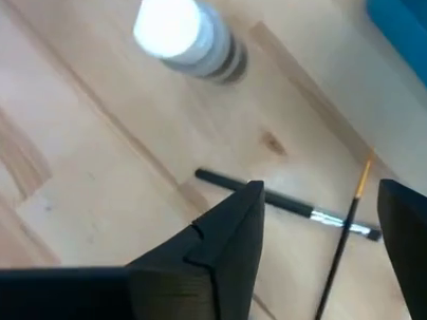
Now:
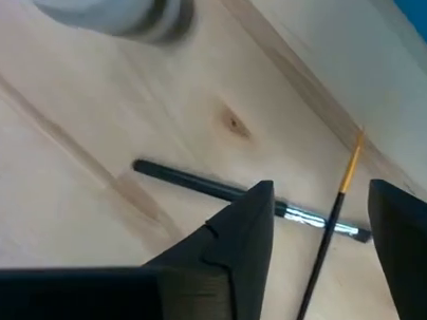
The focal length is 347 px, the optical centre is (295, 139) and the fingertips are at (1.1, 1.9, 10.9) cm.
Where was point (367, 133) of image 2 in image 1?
[375, 150]
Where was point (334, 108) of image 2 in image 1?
[350, 130]
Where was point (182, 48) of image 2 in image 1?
[236, 85]
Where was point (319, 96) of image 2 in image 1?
[338, 122]
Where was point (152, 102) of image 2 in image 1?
[212, 126]
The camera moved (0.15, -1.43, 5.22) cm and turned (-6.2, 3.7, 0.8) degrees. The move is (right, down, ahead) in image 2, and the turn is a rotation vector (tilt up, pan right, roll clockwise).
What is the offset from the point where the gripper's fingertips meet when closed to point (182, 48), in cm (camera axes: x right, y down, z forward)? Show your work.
Match in image 1: (236, 85)
Lens distortion: small
Corrected for the turn = (236, 85) rotated by (6.2, -3.7, -0.8) degrees = (210, 46)
Parallax in x = 210 − 182 = 28 px
Pixels from centre = 210 − 295 = -85 px
Depth = (focal length × move right − pixels from centre × move ahead) ÷ parallax = (347 × 0.15 − (-85) × 5.22) ÷ 28 = (52.05 − (-443.7)) ÷ 28 = 495.75 ÷ 28 = 17.7 cm
Right of the camera = (x − centre x) × depth ÷ focal length = (182 − 295) × 17.7 ÷ 347 = -5.8 cm
Down from the camera = (y − centre y) × depth ÷ focal length = (48 − 139) × 17.7 ÷ 347 = -4.6 cm
From the fingertips = (right, down, depth) − fingertips = (-5.8, -4.6, 17.7) − (1.1, 1.9, 10.9) = (-6.9, -6.5, 6.8) cm
If I closed now, would that point be between the fingertips? no
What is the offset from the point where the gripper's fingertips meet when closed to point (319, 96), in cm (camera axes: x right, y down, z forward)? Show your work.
Match in image 1: (338, 122)
Lens distortion: small
Corrected for the turn = (338, 122) rotated by (6.2, -3.7, -0.8) degrees = (315, 84)
Parallax in y = 84 − 96 = -12 px
Pixels from centre = 84 − 139 = -55 px
Depth = (focal length × move down − pixels from centre × move ahead) ÷ parallax = (347 × (-1.43) − (-55) × 5.22) ÷ (-12) = (-496.21 − (-287.1)) ÷ (-12) = -209.11 ÷ (-12) = 17.4 cm
Right of the camera = (x − centre x) × depth ÷ focal length = (319 − 295) × 17.4 ÷ 347 = 1.2 cm
Down from the camera = (y − centre y) × depth ÷ focal length = (96 − 139) × 17.4 ÷ 347 = -2.2 cm
From the fingertips = (right, down, depth) − fingertips = (1.2, -2.2, 17.4) − (1.1, 1.9, 10.9) = (0.1, -4.1, 6.5) cm
If I closed now, would that point be between the fingertips? no
